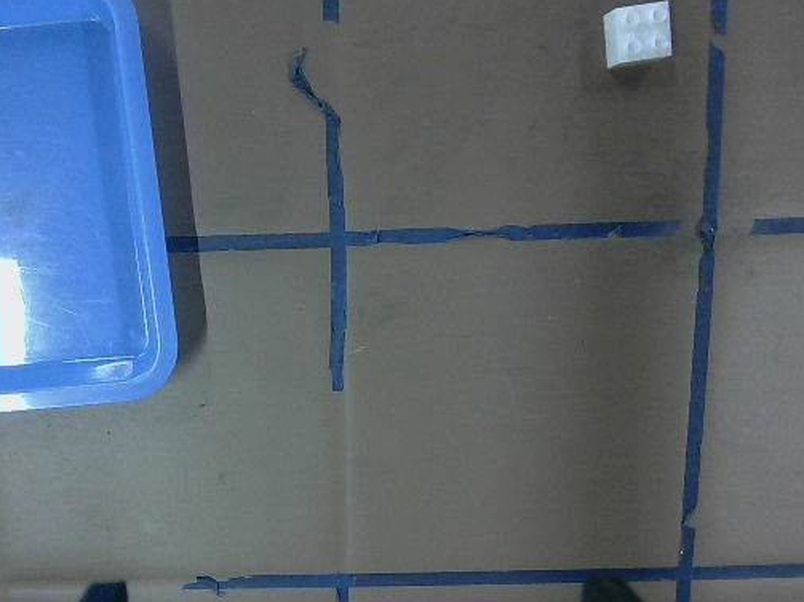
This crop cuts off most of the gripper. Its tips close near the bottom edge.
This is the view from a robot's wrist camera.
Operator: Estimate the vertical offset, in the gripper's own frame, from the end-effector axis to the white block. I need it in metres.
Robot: You need 0.204 metres up.
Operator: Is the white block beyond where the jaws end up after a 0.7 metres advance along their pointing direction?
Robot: nope
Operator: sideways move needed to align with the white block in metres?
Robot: Around 0.189 metres right.
